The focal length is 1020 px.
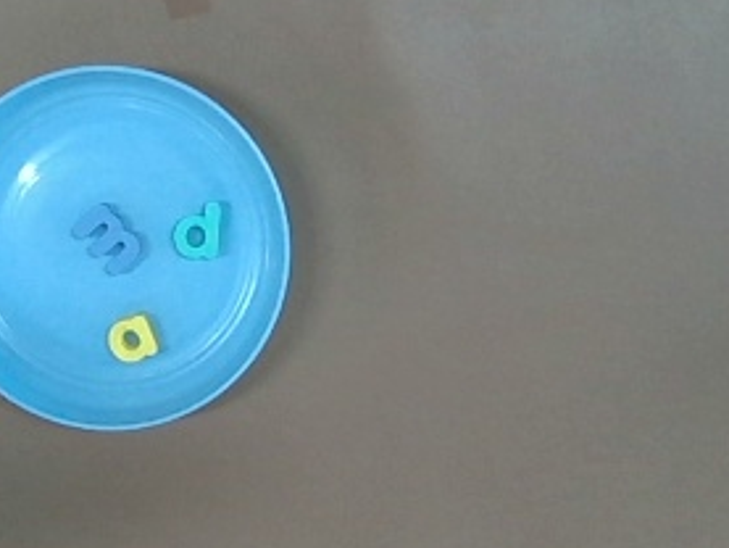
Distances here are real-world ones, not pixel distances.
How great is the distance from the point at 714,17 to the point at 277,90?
239 millimetres

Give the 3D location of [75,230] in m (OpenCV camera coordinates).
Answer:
(-0.161, -0.024, 0.553)

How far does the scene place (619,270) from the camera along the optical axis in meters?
0.583

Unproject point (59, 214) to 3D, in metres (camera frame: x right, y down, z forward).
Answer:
(-0.170, -0.033, 0.552)

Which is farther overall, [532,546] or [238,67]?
[532,546]

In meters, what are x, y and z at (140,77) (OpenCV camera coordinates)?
(-0.119, -0.104, 0.528)

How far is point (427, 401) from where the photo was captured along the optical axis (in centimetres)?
58.7

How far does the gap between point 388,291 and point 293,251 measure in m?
0.057

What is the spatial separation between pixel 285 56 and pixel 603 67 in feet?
0.568

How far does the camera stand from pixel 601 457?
598 millimetres

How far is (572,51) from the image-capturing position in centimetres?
56.3

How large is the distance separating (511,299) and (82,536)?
28.2 centimetres

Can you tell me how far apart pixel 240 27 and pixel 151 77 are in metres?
0.059

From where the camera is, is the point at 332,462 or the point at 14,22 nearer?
the point at 14,22

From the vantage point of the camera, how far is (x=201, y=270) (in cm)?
56.2

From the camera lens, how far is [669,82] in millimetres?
569

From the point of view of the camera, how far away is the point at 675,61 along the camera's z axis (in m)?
0.568

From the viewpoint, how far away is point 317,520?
1.948ft

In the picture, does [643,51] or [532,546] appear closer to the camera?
[643,51]

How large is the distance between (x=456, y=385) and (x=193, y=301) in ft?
0.510

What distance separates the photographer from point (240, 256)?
1.839ft
